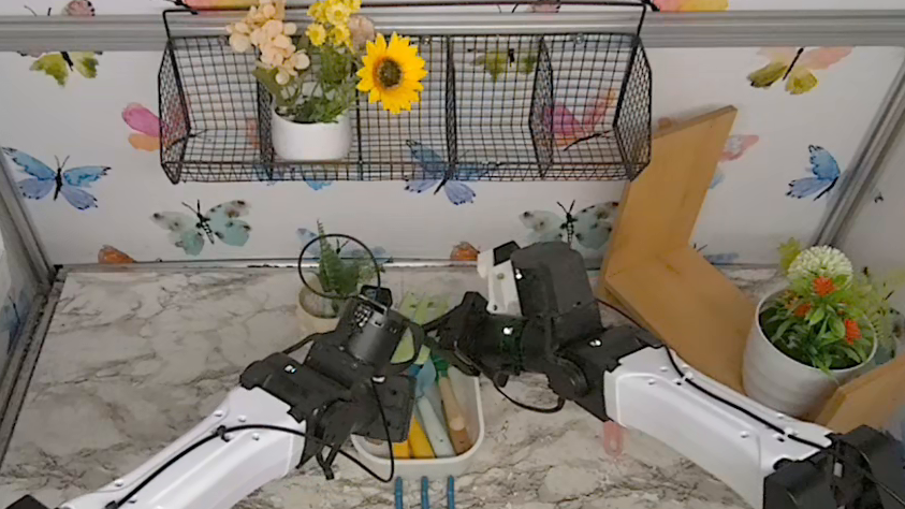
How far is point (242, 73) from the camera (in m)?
0.879
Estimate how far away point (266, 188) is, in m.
1.177
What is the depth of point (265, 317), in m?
1.183
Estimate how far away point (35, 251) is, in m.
1.211
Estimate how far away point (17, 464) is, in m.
1.023
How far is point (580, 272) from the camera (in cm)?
72.4
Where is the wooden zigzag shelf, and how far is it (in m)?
(697, 307), 1.089 m
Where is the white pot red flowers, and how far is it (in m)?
(826, 323), 0.841 m
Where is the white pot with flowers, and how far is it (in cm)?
(309, 69), 87.5 cm
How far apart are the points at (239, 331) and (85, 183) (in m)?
0.304
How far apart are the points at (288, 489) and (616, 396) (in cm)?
47.4
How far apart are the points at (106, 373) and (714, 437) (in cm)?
82.0
